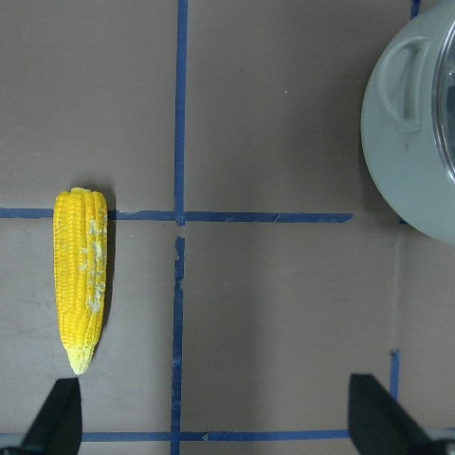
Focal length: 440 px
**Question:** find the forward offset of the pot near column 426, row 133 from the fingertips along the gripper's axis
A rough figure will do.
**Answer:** 20 centimeters

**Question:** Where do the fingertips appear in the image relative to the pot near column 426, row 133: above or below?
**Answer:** below

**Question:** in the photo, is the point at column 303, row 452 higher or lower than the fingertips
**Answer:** lower

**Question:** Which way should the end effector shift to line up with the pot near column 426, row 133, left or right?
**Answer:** right

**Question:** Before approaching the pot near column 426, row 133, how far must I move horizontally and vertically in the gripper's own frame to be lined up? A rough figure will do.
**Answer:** right by 18 centimeters, up by 11 centimeters

